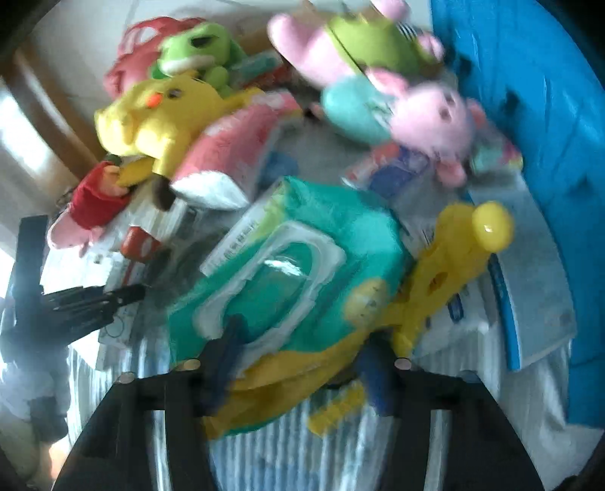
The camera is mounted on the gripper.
Which would the camera see as farther away: the spot at pixel (250, 143) or the yellow plastic toy seen at (454, 264)? Answer in a sentence.
The spot at pixel (250, 143), it's more distant.

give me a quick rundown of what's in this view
A cluttered pile of plush toys, packets and plastic items sits on a pale, partly ribbed surface, with a big blue plastic-looking thing along the right side. A green pack of what look like wipes is in the middle, next to a yellow item with a rounded knob. Dark gripper parts show along the bottom and another dark mechanical part is at the left.

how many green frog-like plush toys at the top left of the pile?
Just one.

What's the camera depth reading for the spot at pixel (302, 233)? A rough figure will do. Answer in a sentence.
I'd estimate 0.14 metres.

Is the separation between the spot at pixel (444, 160) and the camera under 0.081 metres?
no

Please give distance of the yellow plastic toy seen at (454, 264) from the spot at pixel (302, 233). A rough figure will do. Answer in a sentence.
It comes to 0.09 metres.

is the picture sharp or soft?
It's soft and a bit hazy, so fine print is hard to read.

